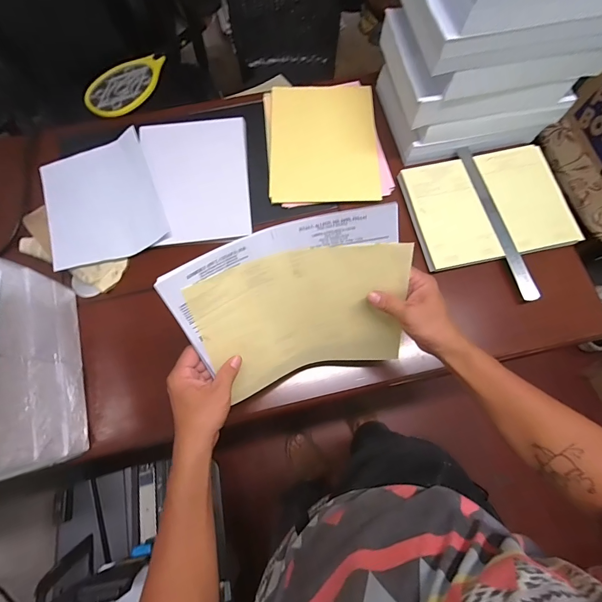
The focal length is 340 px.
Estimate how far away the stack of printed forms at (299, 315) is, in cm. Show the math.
Edge pixels: (171, 312), (414, 245)
Actual size ≈ 33.3 cm
Size in pixels = √((414 − 171)² + (312 − 245)²) = 252 px
Depth = focal length × actual size / size in pixels = 340 × 33.3 / 252 = 44.9 cm
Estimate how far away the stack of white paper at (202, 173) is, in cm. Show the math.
Edge pixels: (192, 121), (203, 241)
Actual size ≈ 24.0 cm
Size in pixels = √((203 − 192)² + (241 − 121)²) = 121 px
Depth = focal length × actual size / size in pixels = 340 × 24.0 / 121 = 67.4 cm
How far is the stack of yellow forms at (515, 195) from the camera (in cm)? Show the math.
Edge pixels: (412, 222), (561, 192)
Actual size ≈ 29.2 cm
Size in pixels = √((561 − 412)² + (222 − 192)²) = 152 px
Depth = focal length × actual size / size in pixels = 340 × 29.2 / 152 = 65.3 cm
